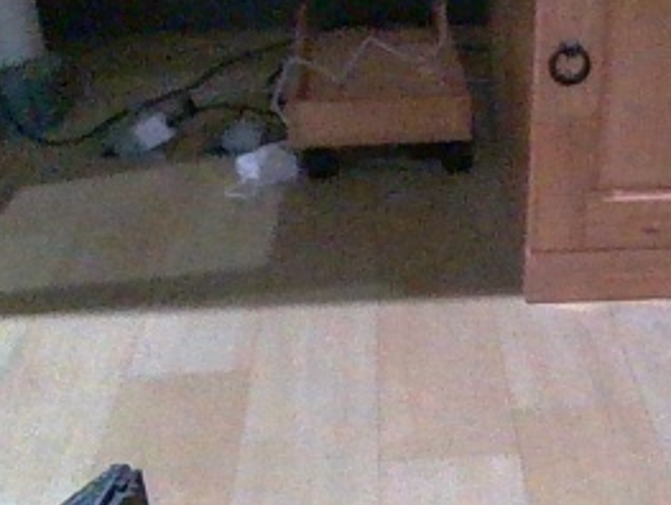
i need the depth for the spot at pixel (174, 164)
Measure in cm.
150.5 cm

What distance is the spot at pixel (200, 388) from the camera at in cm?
103.2 cm

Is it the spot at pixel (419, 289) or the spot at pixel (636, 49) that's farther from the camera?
the spot at pixel (419, 289)

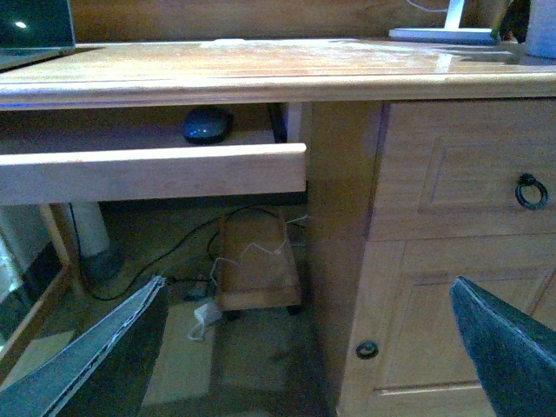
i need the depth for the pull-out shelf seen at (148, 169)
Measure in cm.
31.9 cm

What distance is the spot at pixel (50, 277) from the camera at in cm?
115.2 cm

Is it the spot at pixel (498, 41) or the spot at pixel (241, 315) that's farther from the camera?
the spot at pixel (241, 315)

